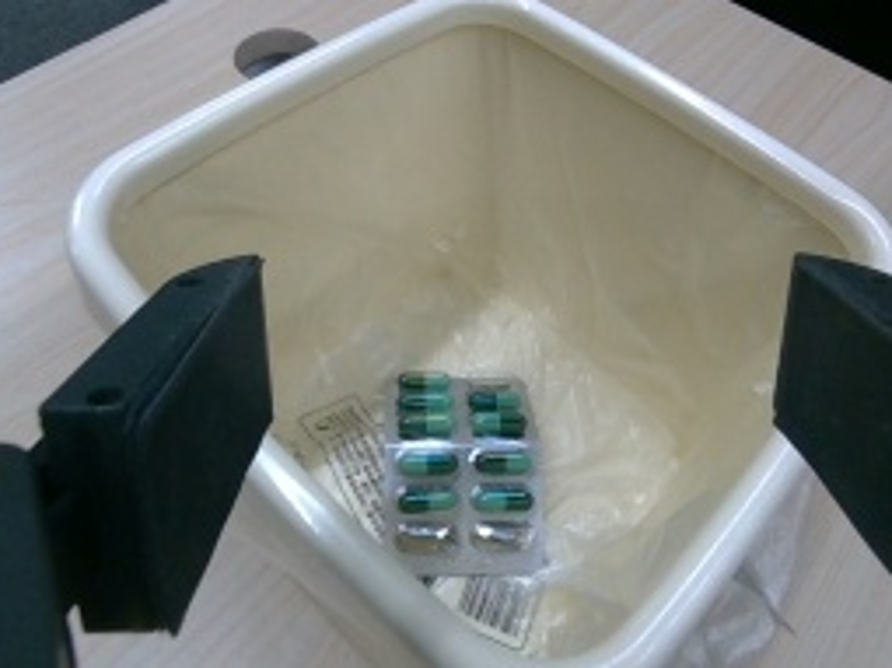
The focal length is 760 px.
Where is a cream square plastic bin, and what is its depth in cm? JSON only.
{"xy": [512, 211], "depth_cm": 29.9}
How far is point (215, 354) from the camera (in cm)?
8.2
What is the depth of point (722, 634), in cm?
18.8
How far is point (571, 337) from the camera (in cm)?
31.8
